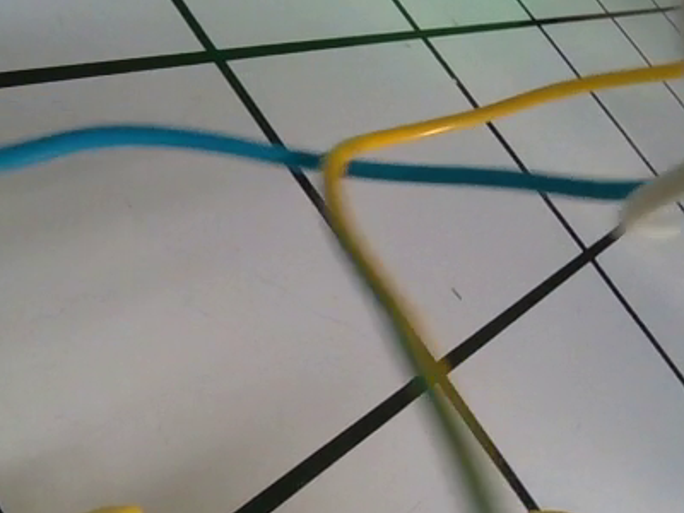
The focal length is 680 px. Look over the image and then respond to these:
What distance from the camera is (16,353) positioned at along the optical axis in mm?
111

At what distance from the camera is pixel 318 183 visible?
17.7 cm

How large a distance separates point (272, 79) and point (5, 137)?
7.9cm

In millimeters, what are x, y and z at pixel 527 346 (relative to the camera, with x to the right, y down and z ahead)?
(52, 25, 190)

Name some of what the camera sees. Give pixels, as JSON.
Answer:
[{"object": "yellow cable", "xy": [467, 117]}, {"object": "blue cable", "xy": [122, 144]}]

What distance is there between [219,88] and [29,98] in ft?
0.162

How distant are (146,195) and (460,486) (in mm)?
94

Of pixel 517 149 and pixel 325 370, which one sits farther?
pixel 517 149

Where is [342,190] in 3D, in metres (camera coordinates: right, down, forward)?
(0.000, -0.017, 0.181)

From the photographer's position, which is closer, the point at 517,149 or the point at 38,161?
the point at 38,161

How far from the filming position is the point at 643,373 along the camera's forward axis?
21.7 centimetres

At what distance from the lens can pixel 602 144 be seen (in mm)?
295

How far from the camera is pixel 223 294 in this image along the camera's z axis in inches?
5.55

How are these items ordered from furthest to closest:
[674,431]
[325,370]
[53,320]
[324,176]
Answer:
[674,431] > [324,176] > [325,370] > [53,320]

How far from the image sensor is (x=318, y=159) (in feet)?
0.593

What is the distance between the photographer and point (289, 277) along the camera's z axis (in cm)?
15.4

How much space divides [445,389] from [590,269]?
0.316 feet

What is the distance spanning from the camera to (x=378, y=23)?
0.788 feet
